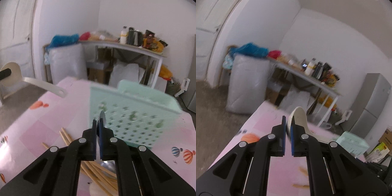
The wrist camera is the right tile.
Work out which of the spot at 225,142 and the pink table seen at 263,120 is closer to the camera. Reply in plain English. Comparing the spot at 225,142 with the pink table seen at 263,120, the nearer to the camera is the pink table seen at 263,120.
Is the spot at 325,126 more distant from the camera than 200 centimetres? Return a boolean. false
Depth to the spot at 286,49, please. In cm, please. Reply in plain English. The distance between the lens and the spot at 286,49 is 227.7 centimetres.
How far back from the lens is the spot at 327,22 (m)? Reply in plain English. The depth of the spot at 327,22 is 1.884 metres.
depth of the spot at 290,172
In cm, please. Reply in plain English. The spot at 290,172 appears at a camera distance of 18.9 centimetres.
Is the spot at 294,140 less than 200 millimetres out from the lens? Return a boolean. true
